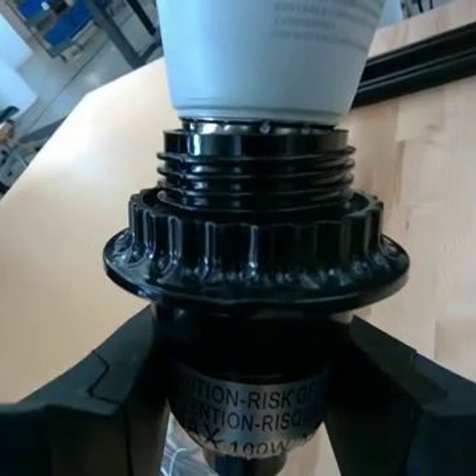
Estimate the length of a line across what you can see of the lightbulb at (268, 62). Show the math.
Physical size ≈ 3.4 cm
Opposite edges: (165, 62), (365, 62)
Size in the image = 365 - 165 = 200 px
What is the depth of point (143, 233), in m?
0.077
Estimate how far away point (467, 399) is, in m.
0.059
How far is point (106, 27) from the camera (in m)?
2.730
